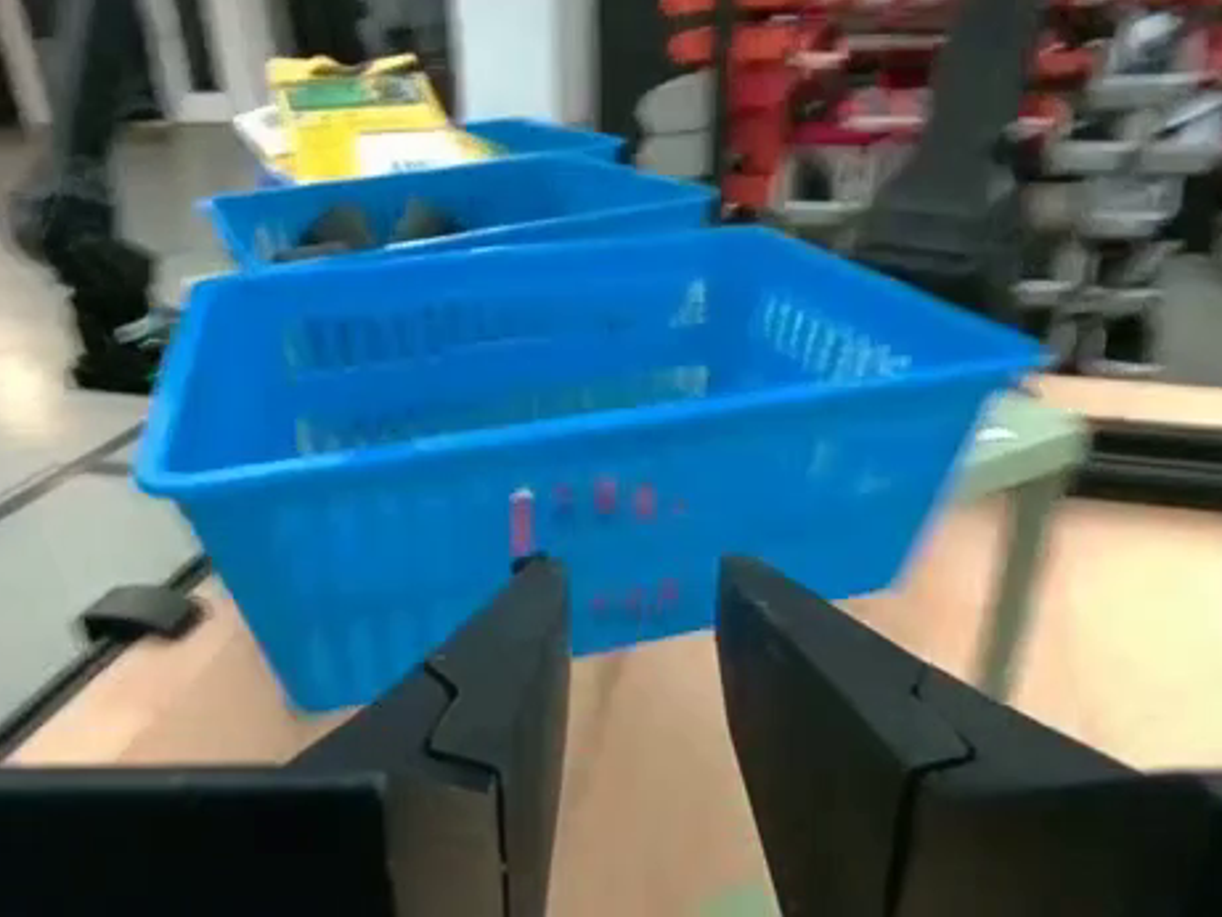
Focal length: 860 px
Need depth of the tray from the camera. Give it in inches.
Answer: approx. 5.5 in
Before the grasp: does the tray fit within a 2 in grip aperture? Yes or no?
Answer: no
